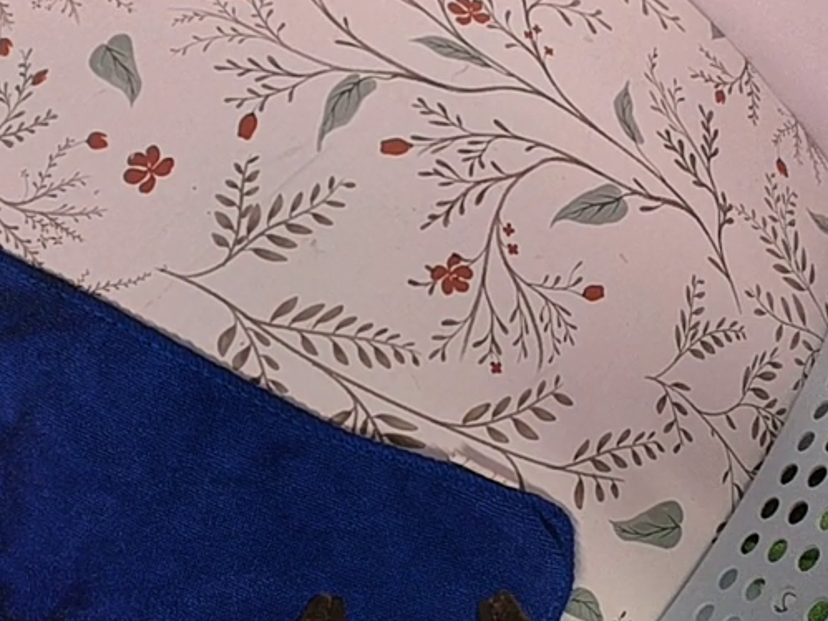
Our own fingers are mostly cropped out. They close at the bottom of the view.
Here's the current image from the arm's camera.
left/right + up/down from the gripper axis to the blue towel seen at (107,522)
left: 9.5cm, down: 3.5cm
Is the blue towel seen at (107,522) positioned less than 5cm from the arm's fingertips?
no
